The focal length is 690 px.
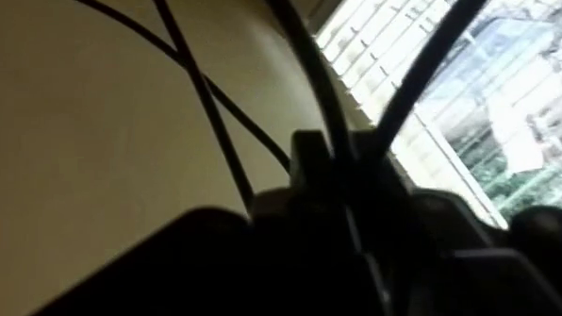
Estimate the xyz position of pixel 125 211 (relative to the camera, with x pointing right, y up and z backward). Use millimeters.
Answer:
(-118, -41, -524)

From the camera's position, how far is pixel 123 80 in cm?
62.0

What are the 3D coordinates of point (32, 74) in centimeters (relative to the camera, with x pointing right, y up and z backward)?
(-20.8, 7.0, -56.0)

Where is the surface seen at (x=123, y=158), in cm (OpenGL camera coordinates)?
(-12.9, 0.0, -55.9)

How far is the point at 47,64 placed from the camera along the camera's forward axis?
57.8 cm

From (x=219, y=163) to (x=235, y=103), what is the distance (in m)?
0.083

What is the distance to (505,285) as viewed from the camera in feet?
0.338

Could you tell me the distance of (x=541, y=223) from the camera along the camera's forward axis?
12.6cm

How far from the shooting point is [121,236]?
0.505 metres

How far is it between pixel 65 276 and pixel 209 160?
0.194m

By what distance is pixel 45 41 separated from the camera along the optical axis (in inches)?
23.41

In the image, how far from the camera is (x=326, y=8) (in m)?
0.773

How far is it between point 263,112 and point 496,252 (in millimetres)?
589

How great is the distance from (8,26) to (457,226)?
1.780 feet

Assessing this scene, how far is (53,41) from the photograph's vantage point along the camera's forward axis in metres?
0.601

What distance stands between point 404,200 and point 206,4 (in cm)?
66.2

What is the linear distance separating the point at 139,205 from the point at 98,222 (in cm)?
4.1

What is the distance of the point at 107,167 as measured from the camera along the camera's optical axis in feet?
1.773
